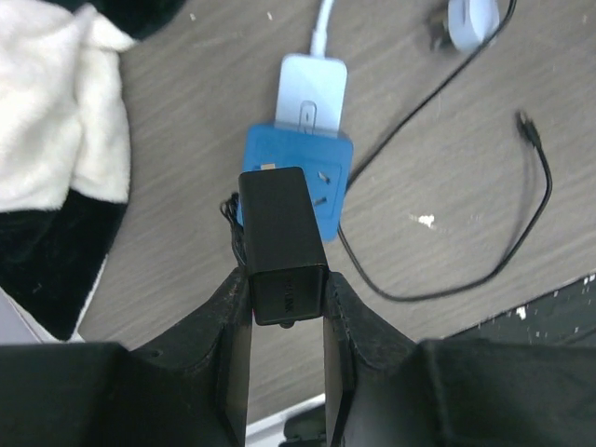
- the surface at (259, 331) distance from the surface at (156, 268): 10.4 centimeters
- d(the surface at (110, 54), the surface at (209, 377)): 28.2 centimeters
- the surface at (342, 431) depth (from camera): 7.0 centimeters
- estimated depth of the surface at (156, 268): 34.1 centimeters
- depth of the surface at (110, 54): 27.9 centimeters
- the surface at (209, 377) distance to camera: 6.6 centimeters
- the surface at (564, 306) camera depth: 32.0 centimeters
